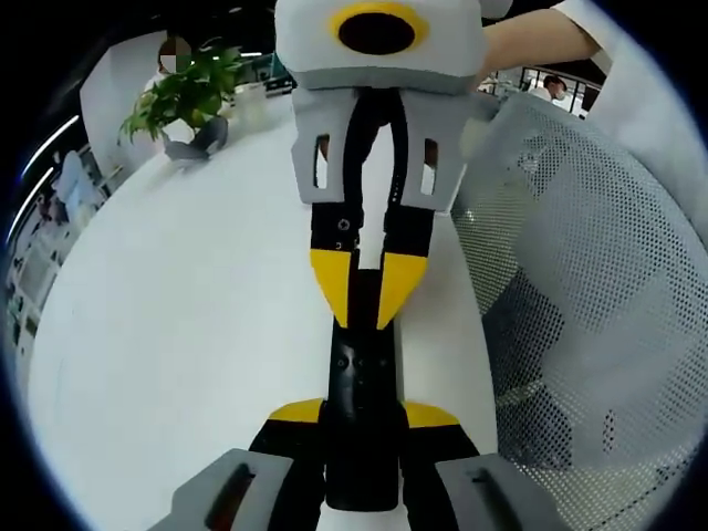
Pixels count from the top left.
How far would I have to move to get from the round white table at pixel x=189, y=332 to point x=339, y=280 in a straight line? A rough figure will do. It comes to 6 inches.
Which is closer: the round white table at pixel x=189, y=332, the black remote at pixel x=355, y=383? Should be the black remote.
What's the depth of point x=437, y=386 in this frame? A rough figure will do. It's about 5 inches away.
